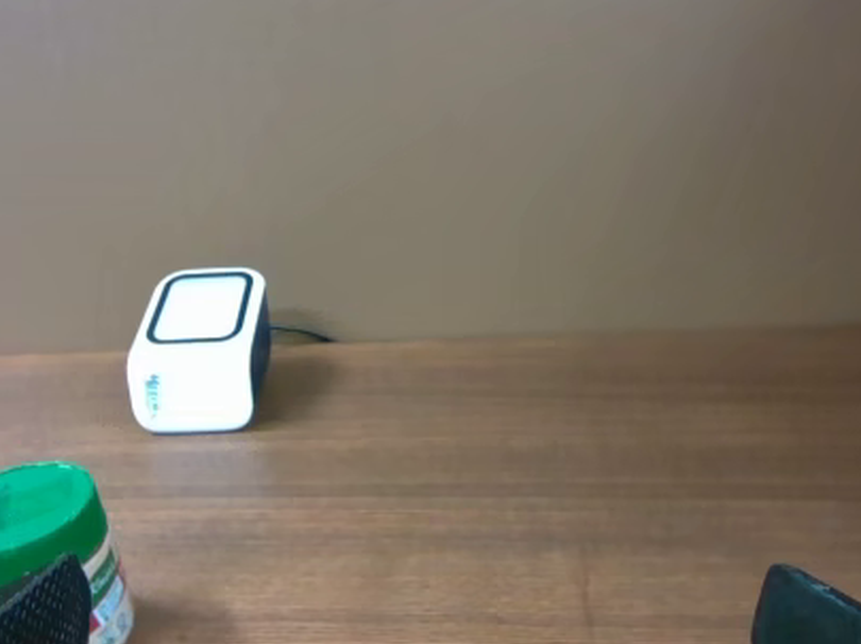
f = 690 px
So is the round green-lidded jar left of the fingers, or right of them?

left

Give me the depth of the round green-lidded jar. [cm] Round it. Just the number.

29

